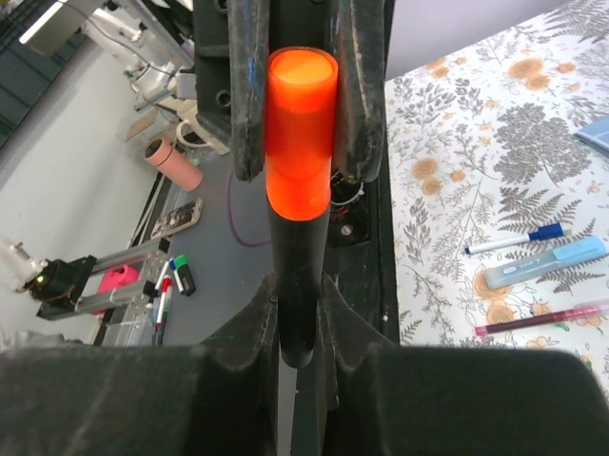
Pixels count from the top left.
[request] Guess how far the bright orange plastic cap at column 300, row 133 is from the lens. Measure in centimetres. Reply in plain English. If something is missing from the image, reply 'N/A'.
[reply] The bright orange plastic cap at column 300, row 133 is at a depth of 7.0 centimeters.
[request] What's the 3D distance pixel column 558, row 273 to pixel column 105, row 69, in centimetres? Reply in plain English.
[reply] The direct distance between pixel column 558, row 273 and pixel column 105, row 69 works out to 299.1 centimeters.
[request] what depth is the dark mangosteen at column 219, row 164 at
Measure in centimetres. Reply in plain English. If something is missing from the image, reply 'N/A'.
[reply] N/A
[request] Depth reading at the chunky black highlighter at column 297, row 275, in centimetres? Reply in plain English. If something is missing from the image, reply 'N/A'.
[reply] Measured from the camera, the chunky black highlighter at column 297, row 275 is 10.3 centimeters away.
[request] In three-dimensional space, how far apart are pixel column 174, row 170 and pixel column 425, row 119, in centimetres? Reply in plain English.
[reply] Pixel column 174, row 170 and pixel column 425, row 119 are 57.5 centimeters apart.
